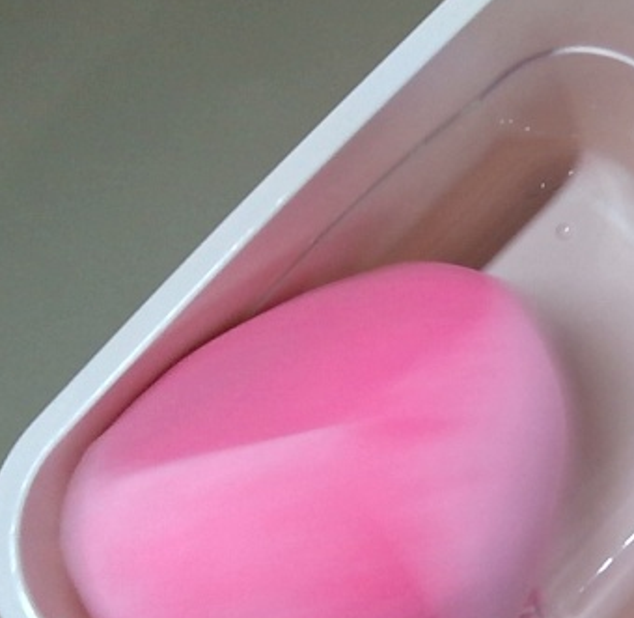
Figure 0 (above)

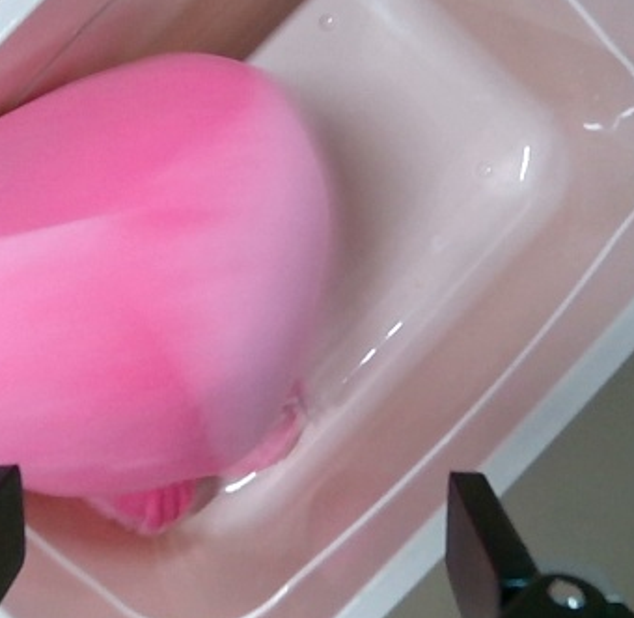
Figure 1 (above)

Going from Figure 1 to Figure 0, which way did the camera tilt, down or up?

Up

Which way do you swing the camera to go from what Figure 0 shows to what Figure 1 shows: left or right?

Right

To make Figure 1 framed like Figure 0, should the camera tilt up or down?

Up

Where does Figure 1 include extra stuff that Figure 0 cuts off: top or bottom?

Bottom

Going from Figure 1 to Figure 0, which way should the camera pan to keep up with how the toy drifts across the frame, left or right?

Right

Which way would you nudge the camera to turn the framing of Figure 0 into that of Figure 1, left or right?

Right

